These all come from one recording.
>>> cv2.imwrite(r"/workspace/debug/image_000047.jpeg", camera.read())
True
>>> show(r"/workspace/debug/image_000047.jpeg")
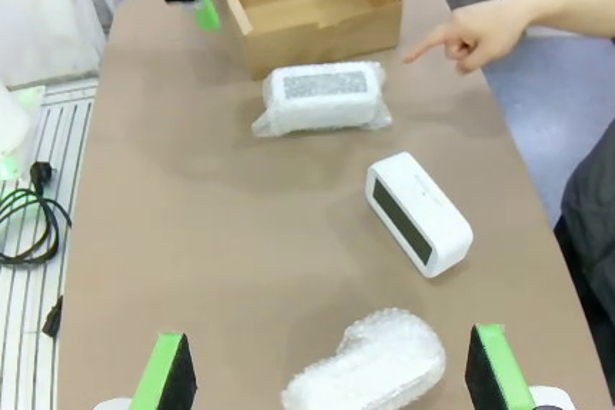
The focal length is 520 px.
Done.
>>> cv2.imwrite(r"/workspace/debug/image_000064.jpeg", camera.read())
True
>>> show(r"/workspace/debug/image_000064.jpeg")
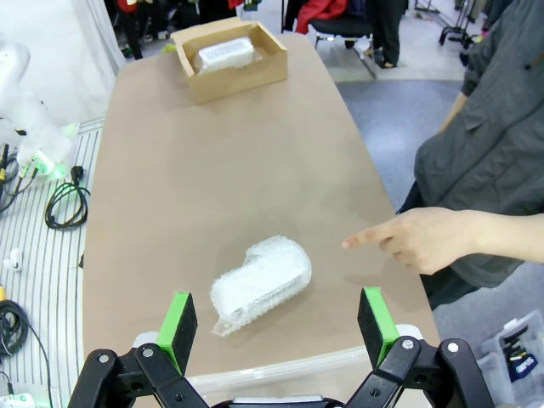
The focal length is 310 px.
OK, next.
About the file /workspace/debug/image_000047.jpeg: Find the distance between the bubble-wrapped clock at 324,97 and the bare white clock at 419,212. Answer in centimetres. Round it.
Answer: 21
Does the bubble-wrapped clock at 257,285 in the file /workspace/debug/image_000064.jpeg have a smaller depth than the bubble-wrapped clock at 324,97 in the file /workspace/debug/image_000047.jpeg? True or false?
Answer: true
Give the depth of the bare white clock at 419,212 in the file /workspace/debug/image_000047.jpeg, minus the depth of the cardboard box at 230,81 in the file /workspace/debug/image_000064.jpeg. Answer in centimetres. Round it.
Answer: -15
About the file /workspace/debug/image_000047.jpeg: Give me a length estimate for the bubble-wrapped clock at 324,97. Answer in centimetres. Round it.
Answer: 15
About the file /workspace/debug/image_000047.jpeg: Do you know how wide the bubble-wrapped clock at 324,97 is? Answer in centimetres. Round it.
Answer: 9
